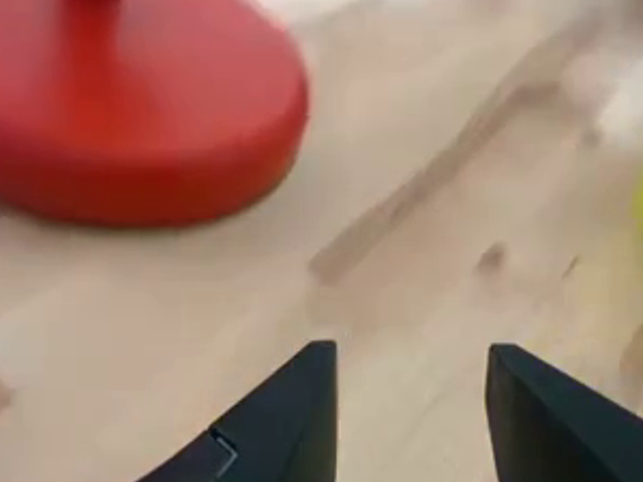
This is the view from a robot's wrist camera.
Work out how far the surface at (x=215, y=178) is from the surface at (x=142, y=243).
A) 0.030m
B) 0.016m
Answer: A
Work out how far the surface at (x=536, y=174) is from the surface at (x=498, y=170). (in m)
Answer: 0.019m
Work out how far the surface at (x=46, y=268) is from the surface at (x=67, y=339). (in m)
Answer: 0.024m
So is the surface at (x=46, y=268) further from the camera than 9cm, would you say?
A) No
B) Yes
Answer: B
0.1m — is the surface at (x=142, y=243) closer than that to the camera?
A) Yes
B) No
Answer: B
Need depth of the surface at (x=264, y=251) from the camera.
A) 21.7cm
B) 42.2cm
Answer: A
